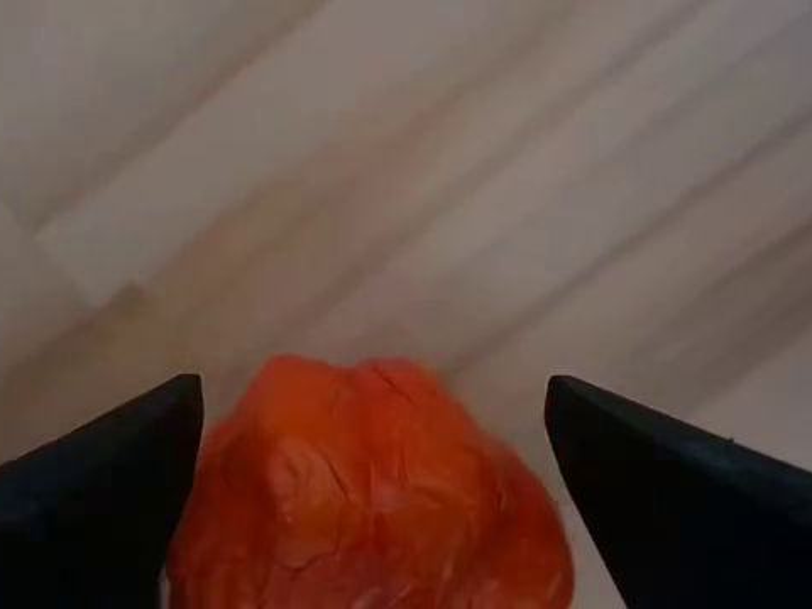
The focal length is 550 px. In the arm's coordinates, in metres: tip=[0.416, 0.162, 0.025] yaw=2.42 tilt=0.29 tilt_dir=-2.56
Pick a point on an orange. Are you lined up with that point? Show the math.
Orange: at (362, 482)
Where the gripper would land: (382, 404)
Gap right in the picture ≈ -0.006 m
Gap up in the picture ≈ -0.008 m
Picture right, in the arm's axes = (cos(yaw), sin(yaw)) = (cos(2.42), sin(2.42)) = (-0.751, 0.661)
Picture up, in the arm's axes = (-sin(yaw), cos(yaw)) = (-0.661, -0.751)
Move = gap right · picture right + gap up · picture up = -0.006 · (-0.751, 0.661) + (-0.008) · (-0.661, -0.751) = (0.010, 0.002) m
New position = tip + move = (0.416, 0.162) + (0.010, 0.002) = (0.426, 0.164) m
Length of the move = √(0.010² + 0.002²) = 0.010 m
Lined up (within 0.02 m)? 0.010 < 0.02, so yes
